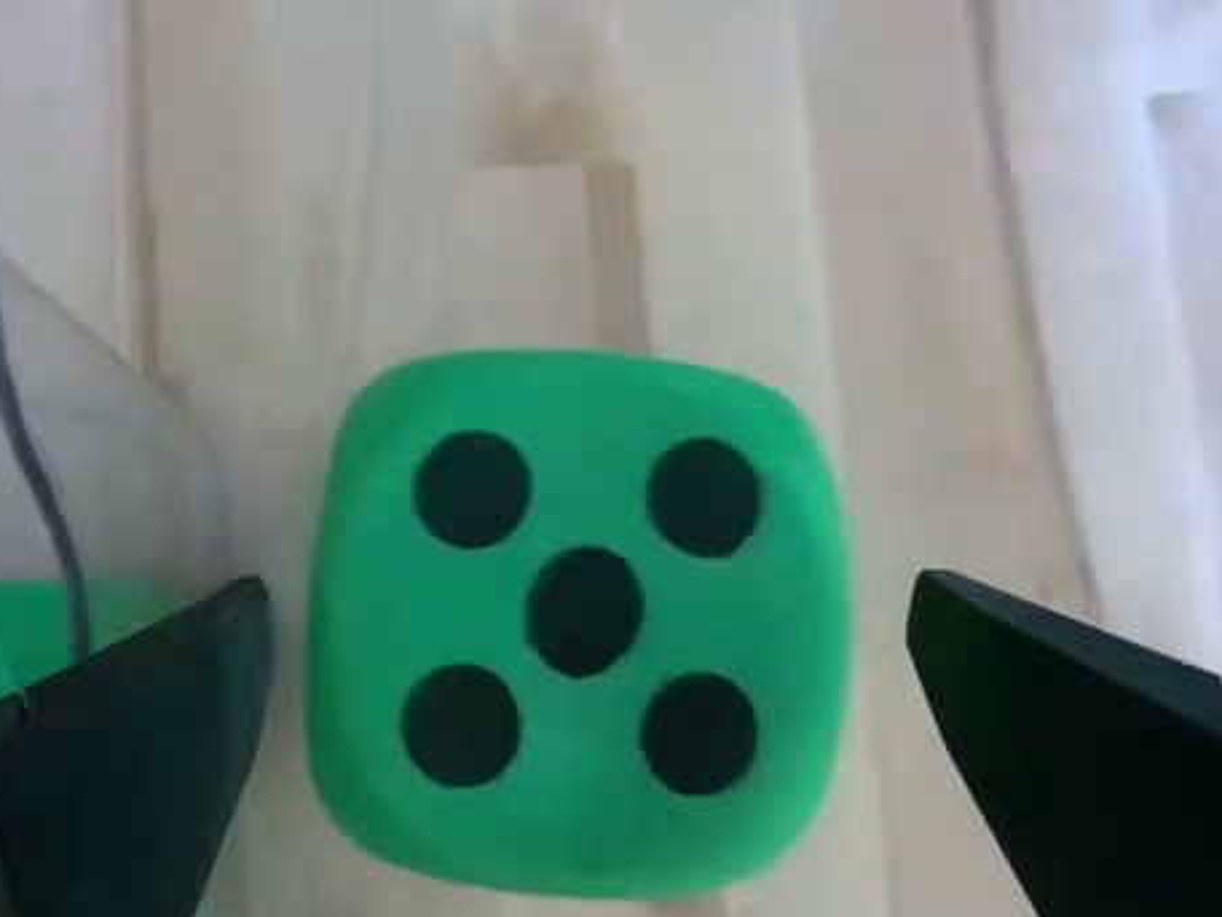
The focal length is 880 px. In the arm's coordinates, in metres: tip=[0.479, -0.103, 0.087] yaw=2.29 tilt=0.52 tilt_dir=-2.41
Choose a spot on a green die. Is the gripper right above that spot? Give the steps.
Green die: at (582, 575)
Going straight down, the gripper lands at: (607, 631)
Gap right in the picture ≈ -0.003 m
Gap up in the picture ≈ 0.008 m
Picture right, in the arm's axes = (cos(yaw), sin(yaw)) = (cos(2.29), sin(2.29)) = (-0.659, 0.752)
Picture up, in the arm's axes = (-sin(yaw), cos(yaw)) = (-0.752, -0.659)
Move = gap right · picture right + gap up · picture up = -0.003 · (-0.659, 0.752) + 0.008 · (-0.752, -0.659) = (-0.004, -0.008) m
Goal = tip + move = (0.479, -0.103) + (-0.004, -0.008) = (0.475, -0.111) m
Length of the move = √((-0.004)² + (-0.008)²) = 0.009 m
Lined up (within 0.02 m)? 0.009 < 0.02, so yes
